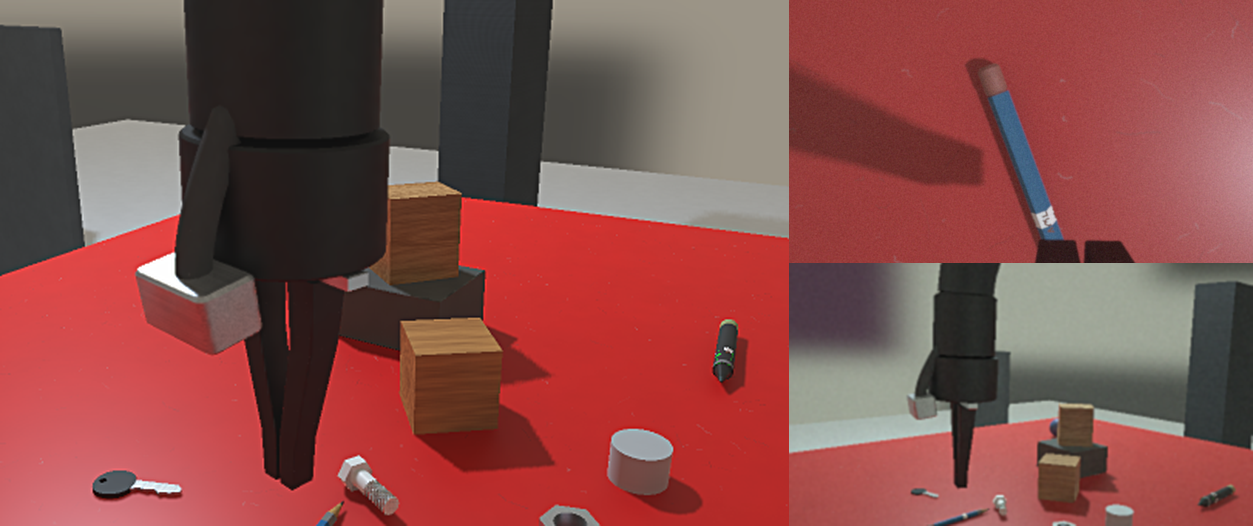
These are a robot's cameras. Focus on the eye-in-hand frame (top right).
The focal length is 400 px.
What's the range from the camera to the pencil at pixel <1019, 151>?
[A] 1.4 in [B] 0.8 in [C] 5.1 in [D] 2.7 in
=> C
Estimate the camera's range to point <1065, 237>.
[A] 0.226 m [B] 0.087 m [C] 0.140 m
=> C
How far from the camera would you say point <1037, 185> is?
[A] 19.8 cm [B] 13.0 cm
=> B
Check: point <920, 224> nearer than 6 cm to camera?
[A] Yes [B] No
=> B
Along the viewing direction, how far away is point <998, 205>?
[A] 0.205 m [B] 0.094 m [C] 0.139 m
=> C
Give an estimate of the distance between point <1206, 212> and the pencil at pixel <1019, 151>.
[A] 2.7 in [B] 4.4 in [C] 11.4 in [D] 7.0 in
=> A
